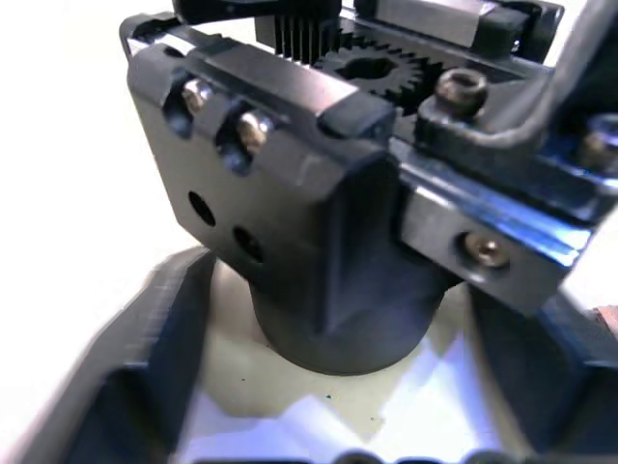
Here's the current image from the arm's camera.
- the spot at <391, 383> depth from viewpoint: 87 millimetres
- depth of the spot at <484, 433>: 79 millimetres
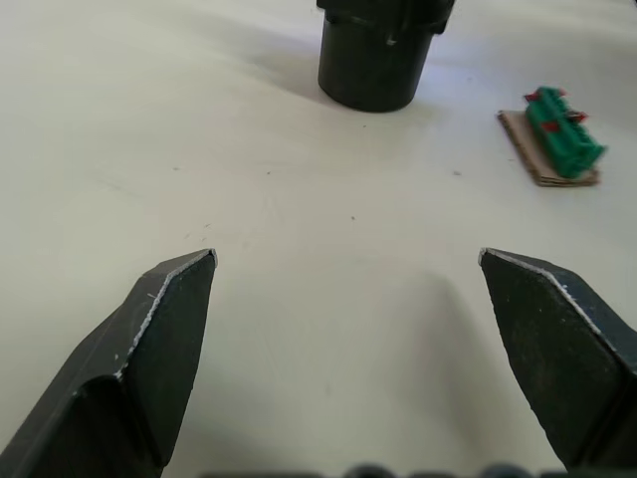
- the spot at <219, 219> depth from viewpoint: 130 millimetres
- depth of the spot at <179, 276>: 77 millimetres
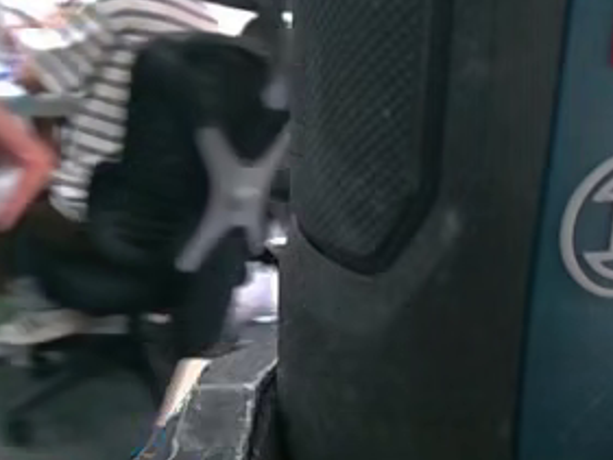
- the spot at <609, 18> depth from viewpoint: 55 millimetres
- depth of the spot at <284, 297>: 75 millimetres
